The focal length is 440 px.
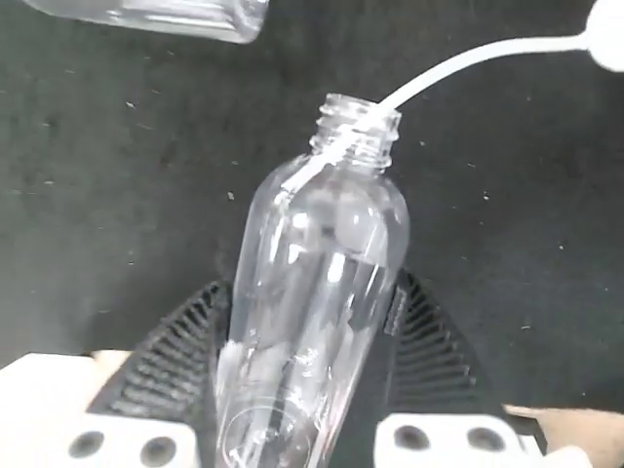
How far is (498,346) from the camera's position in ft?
0.594

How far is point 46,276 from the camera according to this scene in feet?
0.776

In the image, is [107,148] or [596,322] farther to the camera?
[107,148]

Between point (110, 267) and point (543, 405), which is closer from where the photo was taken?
point (543, 405)

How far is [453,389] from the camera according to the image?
0.329 ft

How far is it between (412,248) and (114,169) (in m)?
0.140

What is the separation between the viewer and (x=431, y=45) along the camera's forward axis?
157mm

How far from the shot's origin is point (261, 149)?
18.5 cm

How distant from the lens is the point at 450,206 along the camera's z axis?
17.0 centimetres

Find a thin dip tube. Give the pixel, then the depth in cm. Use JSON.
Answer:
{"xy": [459, 63], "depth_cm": 15.6}

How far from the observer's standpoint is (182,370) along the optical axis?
0.109 m

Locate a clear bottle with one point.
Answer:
(322,234)

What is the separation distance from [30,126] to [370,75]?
0.535 feet

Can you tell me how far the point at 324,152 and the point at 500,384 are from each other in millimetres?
129

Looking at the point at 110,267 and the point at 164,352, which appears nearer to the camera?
the point at 164,352

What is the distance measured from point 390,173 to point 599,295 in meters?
0.090

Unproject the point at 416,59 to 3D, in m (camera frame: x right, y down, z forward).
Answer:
(0.040, -0.061, 0.159)

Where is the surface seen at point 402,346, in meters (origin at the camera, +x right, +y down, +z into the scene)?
(0.025, 0.031, 0.117)

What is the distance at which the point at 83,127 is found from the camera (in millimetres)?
205
